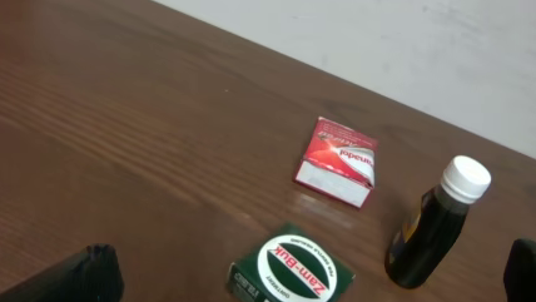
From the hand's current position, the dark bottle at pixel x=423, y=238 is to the right.
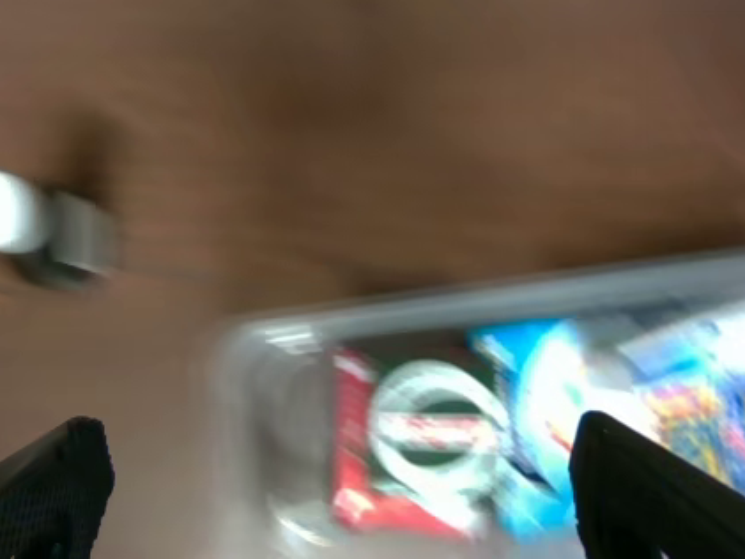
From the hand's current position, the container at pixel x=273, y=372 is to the left.
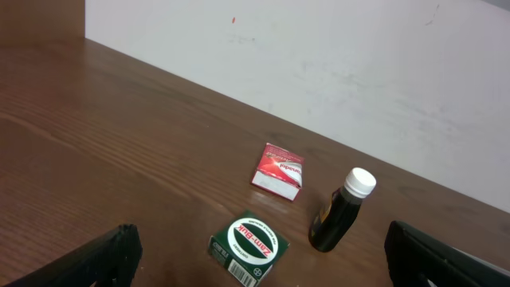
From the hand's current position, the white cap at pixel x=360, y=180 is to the right.
